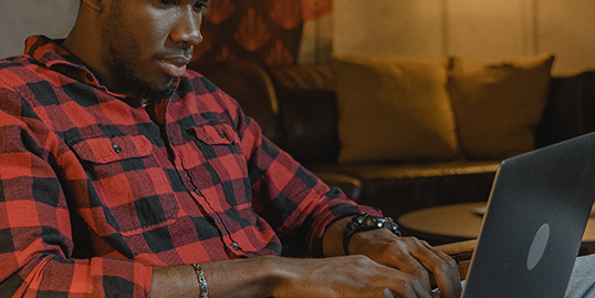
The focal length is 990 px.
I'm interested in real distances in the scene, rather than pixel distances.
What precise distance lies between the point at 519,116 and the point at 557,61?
1149 mm

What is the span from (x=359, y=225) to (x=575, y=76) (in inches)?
122

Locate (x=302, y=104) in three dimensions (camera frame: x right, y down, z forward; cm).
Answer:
(2, -20, 452)

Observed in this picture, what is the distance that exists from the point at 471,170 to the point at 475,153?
0.38 meters

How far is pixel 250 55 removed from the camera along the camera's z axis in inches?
199

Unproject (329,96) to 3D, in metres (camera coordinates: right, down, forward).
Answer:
(0.14, -0.24, 4.61)

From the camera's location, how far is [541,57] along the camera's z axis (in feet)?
15.4

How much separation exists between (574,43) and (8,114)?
15.1ft

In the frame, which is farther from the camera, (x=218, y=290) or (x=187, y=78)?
(x=187, y=78)

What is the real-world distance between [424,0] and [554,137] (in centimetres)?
136

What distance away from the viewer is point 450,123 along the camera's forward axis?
181 inches

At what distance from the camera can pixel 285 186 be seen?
1.87 metres

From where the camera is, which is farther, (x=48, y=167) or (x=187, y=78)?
(x=187, y=78)

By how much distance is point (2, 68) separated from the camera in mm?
1467

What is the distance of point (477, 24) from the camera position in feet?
18.5

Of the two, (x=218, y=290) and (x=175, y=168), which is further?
(x=175, y=168)

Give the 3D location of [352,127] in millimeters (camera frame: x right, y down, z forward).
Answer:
(240, -93, 4483)

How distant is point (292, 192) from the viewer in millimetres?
1870

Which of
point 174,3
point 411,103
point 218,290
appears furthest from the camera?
point 411,103

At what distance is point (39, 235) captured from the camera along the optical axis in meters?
1.29

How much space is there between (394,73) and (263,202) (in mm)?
2805

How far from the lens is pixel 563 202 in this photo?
1.28m

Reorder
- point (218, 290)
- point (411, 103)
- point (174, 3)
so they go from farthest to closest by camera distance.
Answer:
point (411, 103) > point (174, 3) > point (218, 290)
